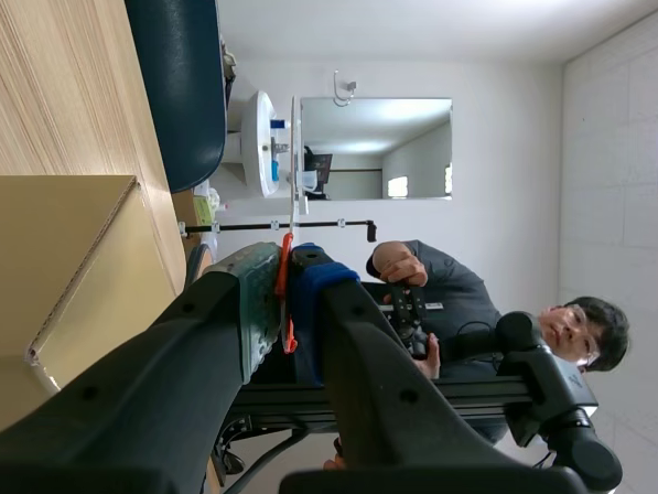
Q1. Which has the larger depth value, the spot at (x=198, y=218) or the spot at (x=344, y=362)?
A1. spot at (x=198, y=218)

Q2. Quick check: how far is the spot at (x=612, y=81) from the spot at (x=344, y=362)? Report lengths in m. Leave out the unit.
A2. 2.67

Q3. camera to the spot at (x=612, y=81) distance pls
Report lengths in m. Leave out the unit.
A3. 2.17

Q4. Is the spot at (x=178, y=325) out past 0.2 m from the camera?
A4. nope

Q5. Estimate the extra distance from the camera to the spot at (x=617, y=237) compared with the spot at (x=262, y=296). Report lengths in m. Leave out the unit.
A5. 2.05

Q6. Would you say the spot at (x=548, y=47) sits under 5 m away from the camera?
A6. yep

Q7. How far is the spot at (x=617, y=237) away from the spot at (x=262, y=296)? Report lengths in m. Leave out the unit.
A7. 2.52

